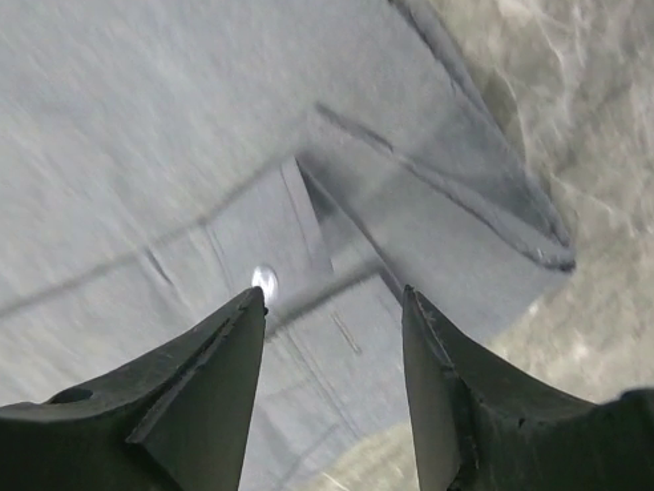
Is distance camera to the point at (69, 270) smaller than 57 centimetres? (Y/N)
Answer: Y.
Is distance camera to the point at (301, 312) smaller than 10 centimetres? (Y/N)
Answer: N.
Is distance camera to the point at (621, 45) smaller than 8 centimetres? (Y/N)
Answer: N.
